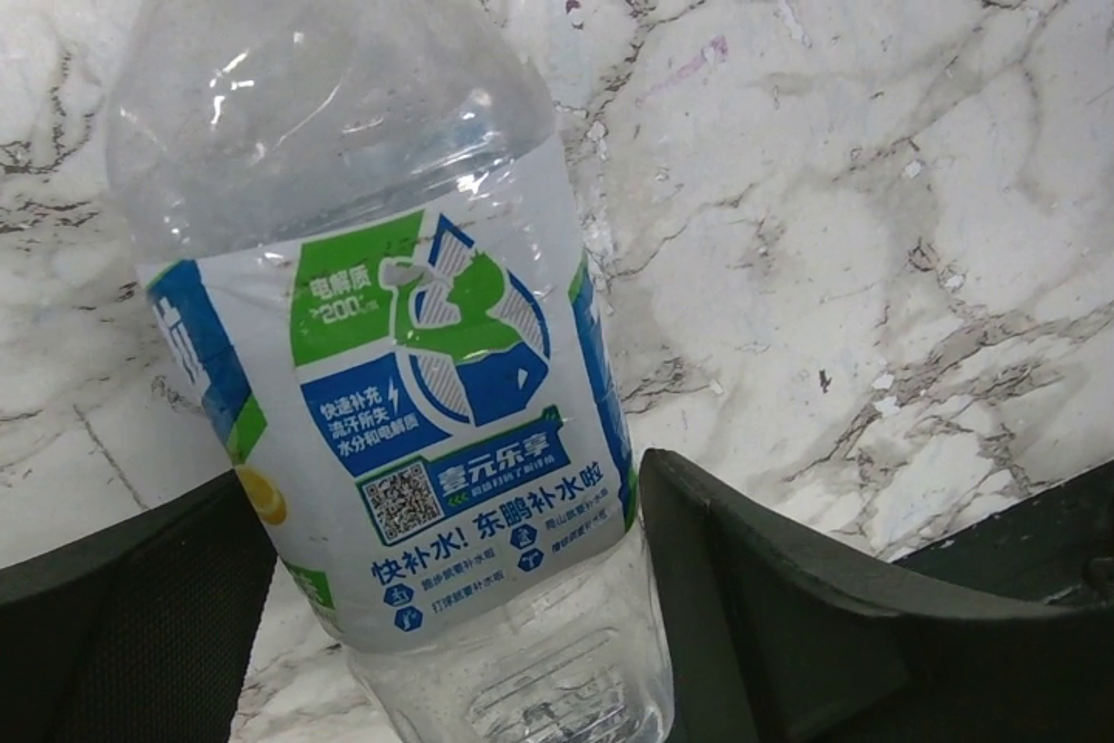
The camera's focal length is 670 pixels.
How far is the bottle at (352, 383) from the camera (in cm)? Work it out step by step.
Real size ≈ 6.0 cm
Endpoints: (209, 416), (600, 326)
Size in pixels = √((600 - 209)² + (416 - 326)²) = 401 px
Depth = focal length · real size / size in pixels = 670 · 6.0 / 401 = 10.0 cm
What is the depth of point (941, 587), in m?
0.076
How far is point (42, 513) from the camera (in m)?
0.145
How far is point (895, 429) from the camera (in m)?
0.229
